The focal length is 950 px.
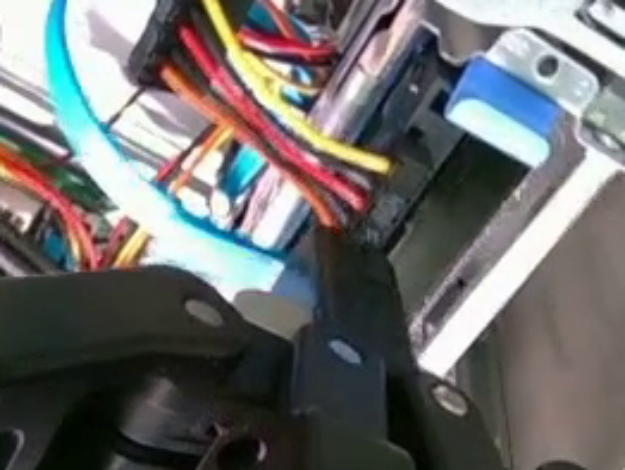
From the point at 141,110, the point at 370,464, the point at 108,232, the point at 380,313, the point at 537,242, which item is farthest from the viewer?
the point at 141,110

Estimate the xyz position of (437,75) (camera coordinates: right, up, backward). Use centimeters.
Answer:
(2.0, 2.5, -15.5)

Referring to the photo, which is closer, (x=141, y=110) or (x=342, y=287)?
(x=342, y=287)

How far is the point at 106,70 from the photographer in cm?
31.8

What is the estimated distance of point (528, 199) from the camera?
0.163m

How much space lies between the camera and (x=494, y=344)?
320 mm

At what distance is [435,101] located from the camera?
157mm

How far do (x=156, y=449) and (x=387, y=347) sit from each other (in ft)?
0.124

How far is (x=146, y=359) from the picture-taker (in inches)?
4.20

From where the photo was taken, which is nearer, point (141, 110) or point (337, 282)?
point (337, 282)

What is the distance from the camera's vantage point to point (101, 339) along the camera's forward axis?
10.2cm

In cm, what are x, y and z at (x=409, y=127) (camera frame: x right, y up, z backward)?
(1.6, 1.7, -16.0)

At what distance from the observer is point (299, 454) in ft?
0.311

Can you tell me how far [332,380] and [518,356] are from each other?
0.190 m

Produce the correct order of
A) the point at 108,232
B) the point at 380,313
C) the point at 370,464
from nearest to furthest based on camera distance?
the point at 370,464 < the point at 380,313 < the point at 108,232

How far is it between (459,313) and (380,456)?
76 millimetres

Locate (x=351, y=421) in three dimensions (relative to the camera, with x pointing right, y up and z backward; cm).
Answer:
(0.5, -2.2, -11.2)

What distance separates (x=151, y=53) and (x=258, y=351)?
61mm

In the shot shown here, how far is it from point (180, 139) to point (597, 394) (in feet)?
0.534

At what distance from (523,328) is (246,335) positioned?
20.2 centimetres

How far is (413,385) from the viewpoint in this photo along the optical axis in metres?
0.127

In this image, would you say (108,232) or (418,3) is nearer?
(418,3)

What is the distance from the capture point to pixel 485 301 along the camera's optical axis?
17.0cm
